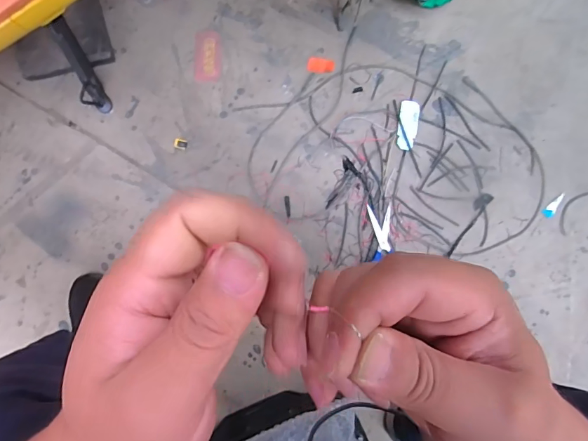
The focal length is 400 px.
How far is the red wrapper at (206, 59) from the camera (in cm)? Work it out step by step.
Edge pixels: (207, 30), (207, 81)
True size ~ 9.3 cm
Size in the image = 81 - 30 = 51 px
Depth = focal length * true size / size in the image = 400 * 9.3 / 51 = 72.9 cm
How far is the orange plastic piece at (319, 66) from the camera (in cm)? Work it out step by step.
Edge pixels: (306, 64), (334, 66)
True size ~ 5.2 cm
Size in the image = sqrt((334 - 306)**2 + (66 - 64)**2) = 28 px
Depth = focal length * true size / size in the image = 400 * 5.2 / 28 = 74.3 cm
